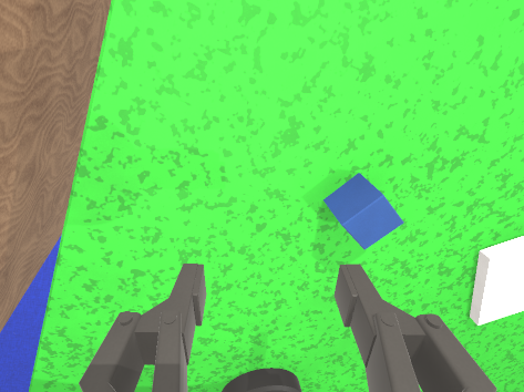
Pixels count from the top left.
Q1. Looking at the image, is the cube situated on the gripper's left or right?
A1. Right

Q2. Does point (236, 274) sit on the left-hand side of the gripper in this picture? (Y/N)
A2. Y

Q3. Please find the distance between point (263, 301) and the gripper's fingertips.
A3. 142 millimeters

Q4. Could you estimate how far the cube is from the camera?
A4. 180 millimeters

